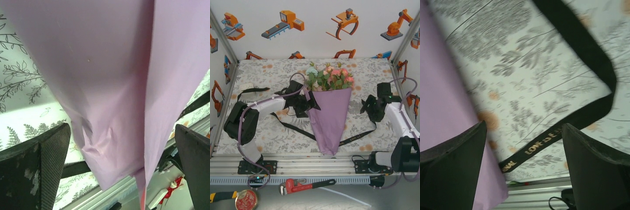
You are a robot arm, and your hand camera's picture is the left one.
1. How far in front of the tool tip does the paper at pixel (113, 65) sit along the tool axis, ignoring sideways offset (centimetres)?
4.1
